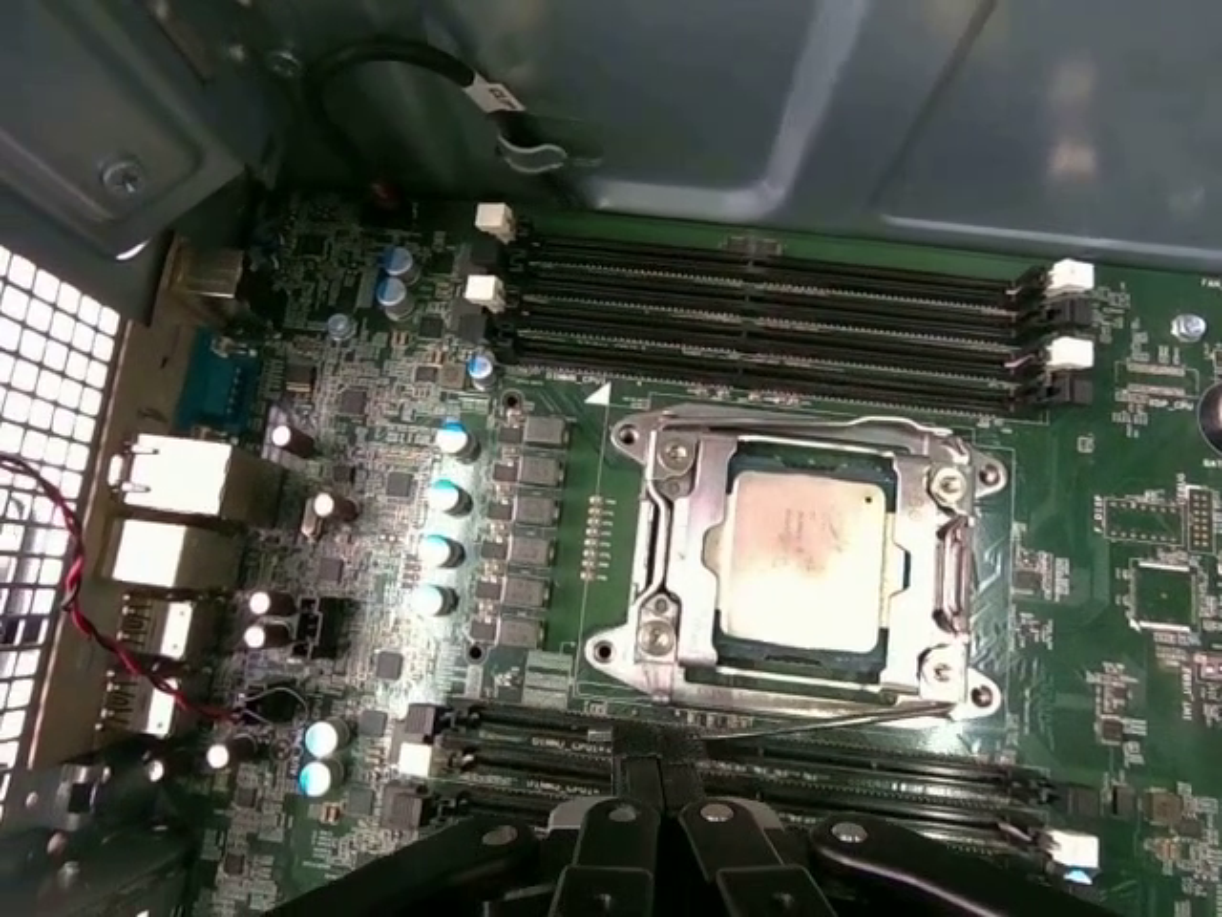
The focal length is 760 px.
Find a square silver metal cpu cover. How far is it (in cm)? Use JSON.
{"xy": [804, 535], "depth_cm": 18.6}
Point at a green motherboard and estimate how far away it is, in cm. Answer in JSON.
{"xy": [1096, 616], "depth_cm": 18.9}
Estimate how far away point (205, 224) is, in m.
0.191
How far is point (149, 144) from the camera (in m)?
0.142
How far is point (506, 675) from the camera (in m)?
0.190
